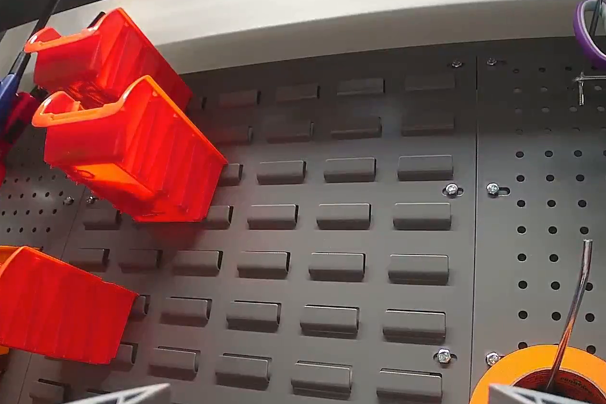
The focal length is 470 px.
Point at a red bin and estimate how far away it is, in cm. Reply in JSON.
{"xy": [135, 149], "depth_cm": 37.1}
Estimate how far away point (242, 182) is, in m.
0.488
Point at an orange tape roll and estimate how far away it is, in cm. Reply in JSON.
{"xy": [591, 380], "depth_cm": 29.4}
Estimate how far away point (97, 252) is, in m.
0.510
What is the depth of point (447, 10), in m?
0.643
